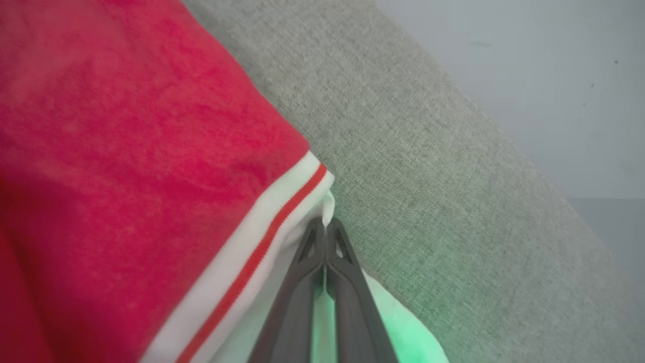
- Find the distance between the spot at pixel [283, 107] and the camera.
[a] 0.113 m [b] 0.343 m [c] 0.197 m
- [a]
- What's the camera's distance to the spot at pixel [290, 115]?
[a] 0.050 m [b] 0.075 m [c] 0.113 m [d] 0.033 m
- [c]
- Which is the more faraway one, the spot at pixel [587, 59] or the spot at pixel [283, 75]?
[a] the spot at pixel [283, 75] [b] the spot at pixel [587, 59]
- [b]
